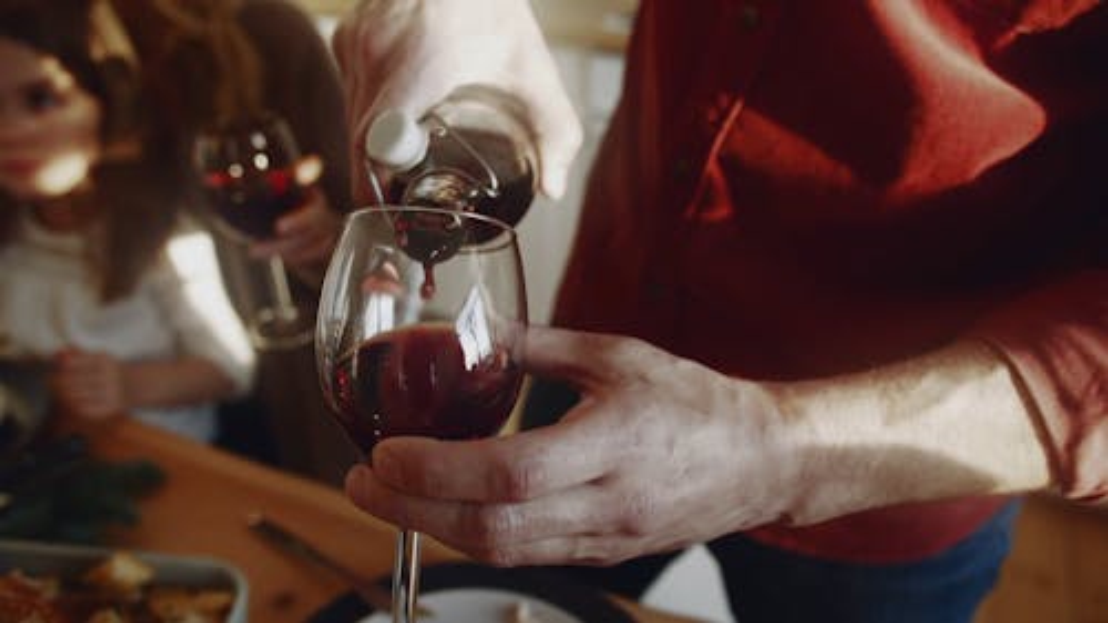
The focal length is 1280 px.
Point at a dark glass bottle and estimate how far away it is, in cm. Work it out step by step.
Position in the image: (457, 156)
Edges: (366, 147), (535, 162)
Apparent size = √((535 − 366)² + (162 − 147)²) = 170 px
Physical size ≈ 8.3 cm
Depth = focal length × physical size ÷ apparent size = 1280 × 8.3 ÷ 170 = 62.5 cm
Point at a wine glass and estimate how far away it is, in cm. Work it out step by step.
Position in the image: (422, 335)
Edges: (399, 619), (431, 211)
Apparent size = √((431 − 399)² + (619 − 211)²) = 409 px
Physical size ≈ 18.2 cm
Depth = focal length × physical size ÷ apparent size = 1280 × 18.2 ÷ 409 = 57.0 cm
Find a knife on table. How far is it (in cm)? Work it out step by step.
Position in the image: (324, 562)
Edges: (249, 517), (431, 617)
Apparent size = √((431 − 249)² + (617 − 517)²) = 208 px
Physical size ≈ 12.2 cm
Depth = focal length × physical size ÷ apparent size = 1280 × 12.2 ÷ 208 = 75.1 cm
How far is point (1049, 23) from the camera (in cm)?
62.1
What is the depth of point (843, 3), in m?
0.659
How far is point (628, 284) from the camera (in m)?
0.796
